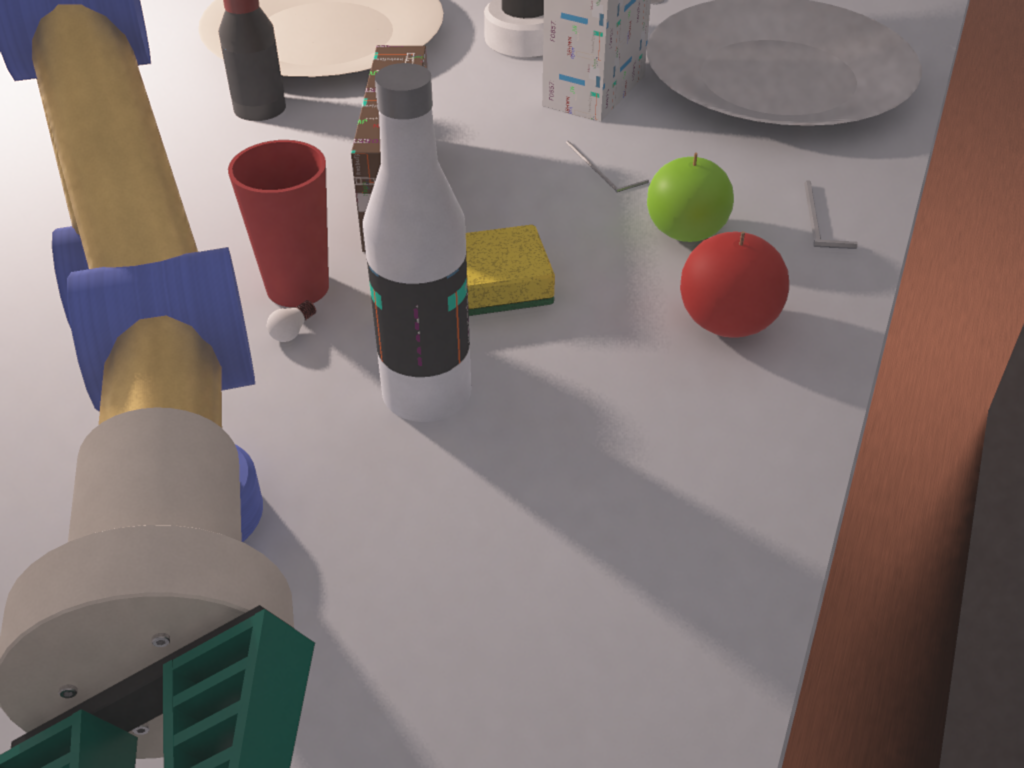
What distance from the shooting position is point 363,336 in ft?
2.612

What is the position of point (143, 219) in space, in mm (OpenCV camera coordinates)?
(-144, -64, 440)

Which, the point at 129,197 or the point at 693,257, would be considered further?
the point at 693,257

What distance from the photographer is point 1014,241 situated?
214.7 cm

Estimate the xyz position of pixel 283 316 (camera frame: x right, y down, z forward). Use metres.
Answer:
(-0.158, -0.047, 0.777)

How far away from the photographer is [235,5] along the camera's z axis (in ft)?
3.099

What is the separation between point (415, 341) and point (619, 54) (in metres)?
0.434

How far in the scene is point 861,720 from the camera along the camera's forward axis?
1414 millimetres

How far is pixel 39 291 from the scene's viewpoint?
2.735 ft

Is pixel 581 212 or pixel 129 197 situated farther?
pixel 581 212

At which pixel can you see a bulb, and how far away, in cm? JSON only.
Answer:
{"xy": [289, 321], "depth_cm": 77.7}

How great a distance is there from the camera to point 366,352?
30.85 inches

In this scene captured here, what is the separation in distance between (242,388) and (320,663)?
22.8 centimetres

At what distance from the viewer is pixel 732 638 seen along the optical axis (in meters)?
0.613

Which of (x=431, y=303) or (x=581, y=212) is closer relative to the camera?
(x=431, y=303)

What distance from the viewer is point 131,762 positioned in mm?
325

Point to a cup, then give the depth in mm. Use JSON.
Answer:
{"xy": [285, 217], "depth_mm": 756}

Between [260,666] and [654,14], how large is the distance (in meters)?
1.004

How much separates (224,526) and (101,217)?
15.8 centimetres
